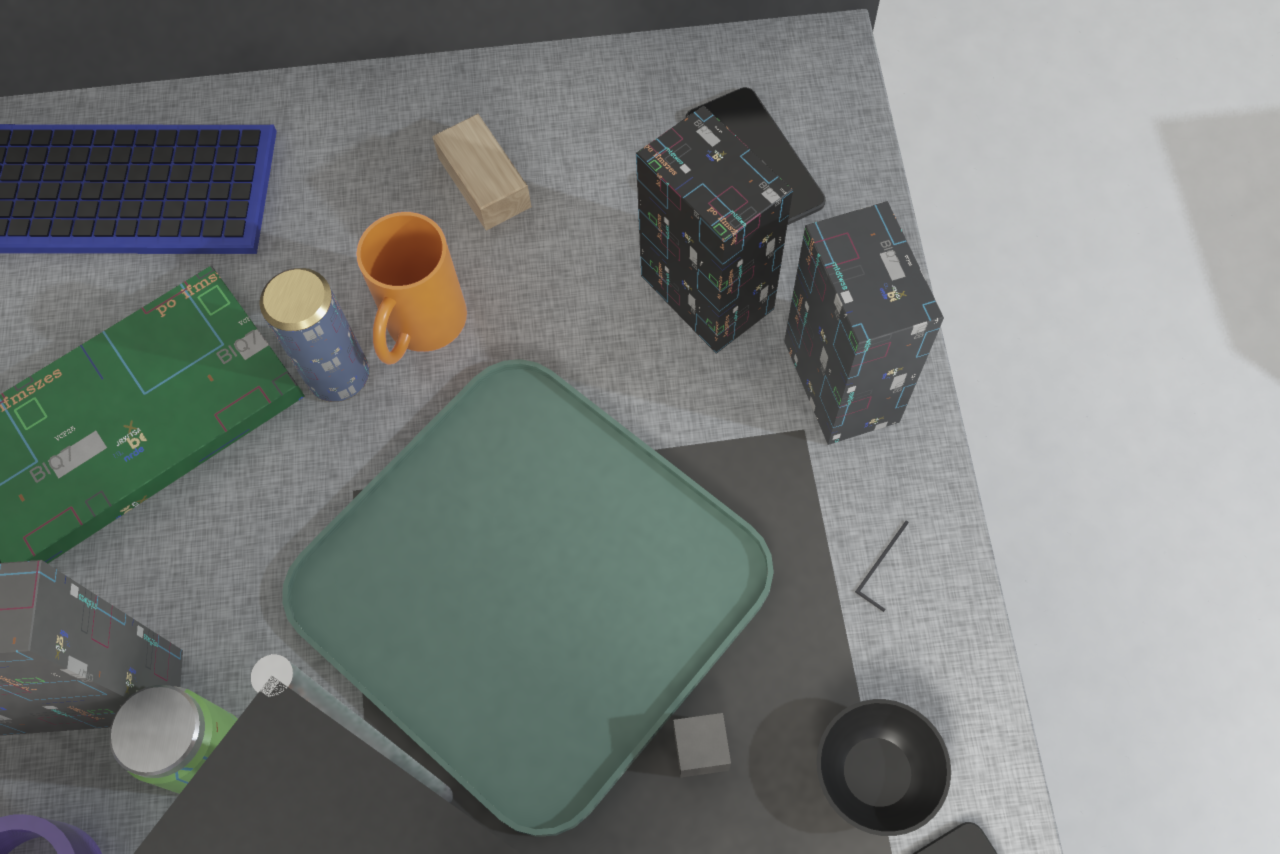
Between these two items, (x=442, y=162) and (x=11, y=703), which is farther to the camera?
(x=442, y=162)

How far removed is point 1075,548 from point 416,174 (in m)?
1.057

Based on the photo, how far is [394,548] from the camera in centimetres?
97.1

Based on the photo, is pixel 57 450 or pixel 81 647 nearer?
pixel 81 647

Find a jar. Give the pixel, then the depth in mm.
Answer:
(167, 734), 818 mm

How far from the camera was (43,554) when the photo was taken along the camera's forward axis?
0.962 metres

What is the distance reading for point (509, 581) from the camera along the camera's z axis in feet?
3.145

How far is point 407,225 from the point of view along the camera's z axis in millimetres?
986

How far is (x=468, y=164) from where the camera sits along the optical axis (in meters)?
1.074

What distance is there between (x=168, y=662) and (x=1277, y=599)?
141.1cm

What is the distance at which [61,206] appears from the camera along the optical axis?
108.9cm

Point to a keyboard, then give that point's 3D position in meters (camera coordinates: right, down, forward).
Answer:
(133,188), at (-0.446, -0.210, 1.094)

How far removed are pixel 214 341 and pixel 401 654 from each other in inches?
12.17

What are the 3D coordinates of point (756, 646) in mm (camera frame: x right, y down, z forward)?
(88, 166, 937)

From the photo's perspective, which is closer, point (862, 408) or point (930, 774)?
point (930, 774)

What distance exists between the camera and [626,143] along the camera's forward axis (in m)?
1.122

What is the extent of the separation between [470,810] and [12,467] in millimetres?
456

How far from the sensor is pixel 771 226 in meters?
0.911

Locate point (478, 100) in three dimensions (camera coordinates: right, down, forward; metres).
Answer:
(-0.149, -0.301, 1.145)
